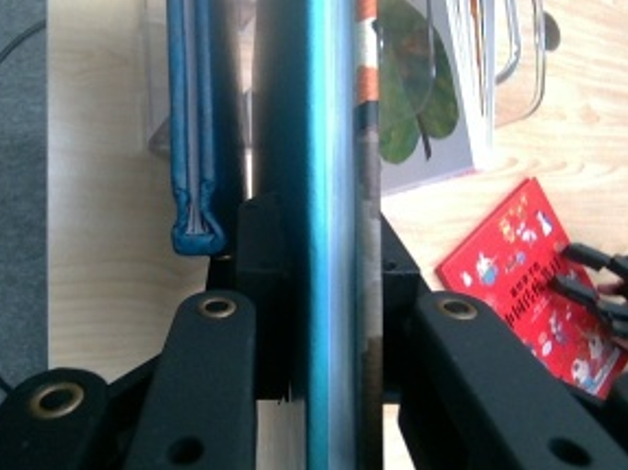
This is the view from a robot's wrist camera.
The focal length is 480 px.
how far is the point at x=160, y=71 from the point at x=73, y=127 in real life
3.2 inches.

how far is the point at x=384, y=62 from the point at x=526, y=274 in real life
11.2 inches.

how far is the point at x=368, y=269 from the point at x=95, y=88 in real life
12.6 inches.

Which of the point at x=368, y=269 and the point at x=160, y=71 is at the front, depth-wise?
The point at x=368, y=269.

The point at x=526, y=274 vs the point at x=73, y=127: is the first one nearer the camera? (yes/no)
No.

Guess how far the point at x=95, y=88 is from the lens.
12.7 inches.

